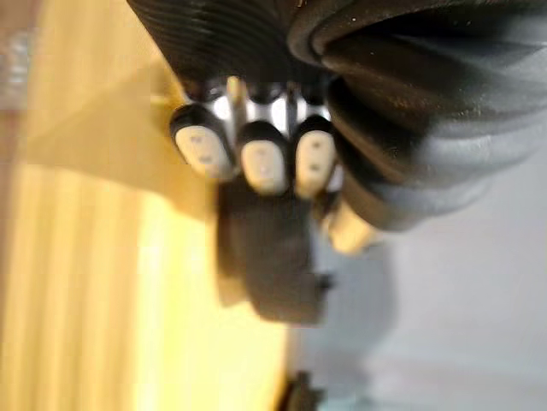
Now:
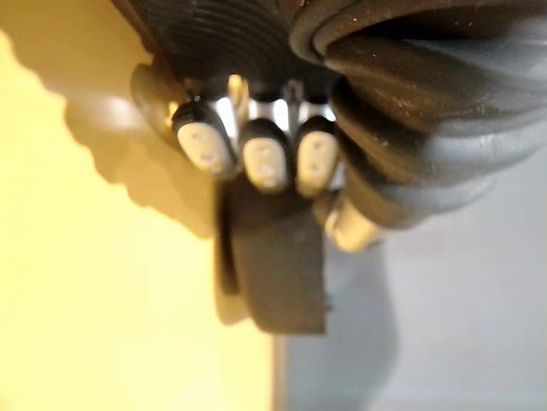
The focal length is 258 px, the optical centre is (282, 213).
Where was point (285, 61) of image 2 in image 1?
on the gripper
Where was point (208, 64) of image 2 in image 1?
on the gripper
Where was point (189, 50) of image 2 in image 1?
on the gripper
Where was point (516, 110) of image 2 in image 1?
on the gripper
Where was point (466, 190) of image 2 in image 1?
on the gripper
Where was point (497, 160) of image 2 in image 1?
on the gripper
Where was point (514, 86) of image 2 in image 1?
on the gripper
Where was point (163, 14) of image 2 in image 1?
on the gripper
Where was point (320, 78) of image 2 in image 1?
on the gripper
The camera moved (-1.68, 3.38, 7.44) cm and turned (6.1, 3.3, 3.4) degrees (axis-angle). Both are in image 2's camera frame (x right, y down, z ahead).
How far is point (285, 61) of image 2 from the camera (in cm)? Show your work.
Same point in image 1: it moves with the camera, so can't triangulate
Depth by eye ≈ 7.3 cm
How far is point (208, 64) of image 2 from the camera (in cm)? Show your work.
Same point in image 1: it moves with the camera, so can't triangulate
Depth by eye ≈ 7.7 cm
